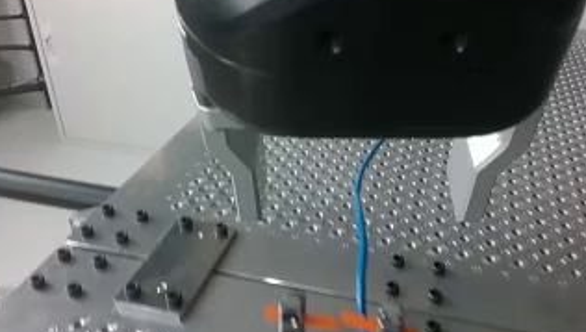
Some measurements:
**Question:** depth of the spot at pixel 141,290
[A] 390 millimeters
[B] 827 millimeters
**Answer:** A

**Question:** What distance is the orange-marked clip at 388,325 from the camera at?
[A] 220 millimeters
[B] 331 millimeters
[C] 146 millimeters
**Answer:** C

**Question:** What's the depth of the spot at pixel 6,8 in this frame?
[A] 11475 millimeters
[B] 2111 millimeters
[C] 3711 millimeters
[D] 6526 millimeters
**Answer:** B

**Question:** I'm checking: the spot at pixel 351,223 further than 210 millimeters from the camera?
[A] No
[B] Yes
**Answer:** B

**Question:** What's the camera's distance to the spot at pixel 25,39?
[A] 4134 millimeters
[B] 586 millimeters
[C] 1125 millimeters
[D] 2156 millimeters
**Answer:** D

**Question:** Out of the spot at pixel 275,153 and the spot at pixel 188,101, which one is the farther away?
[A] the spot at pixel 275,153
[B] the spot at pixel 188,101
**Answer:** B

**Question:** From the viewpoint of this shot, is the spot at pixel 379,279 under 800 millimeters away?
[A] Yes
[B] No
**Answer:** A

**Question:** Could you work out the distance between the spot at pixel 141,290 and the orange-marked clip at 388,325?
[A] 178 millimeters
[B] 279 millimeters
**Answer:** B

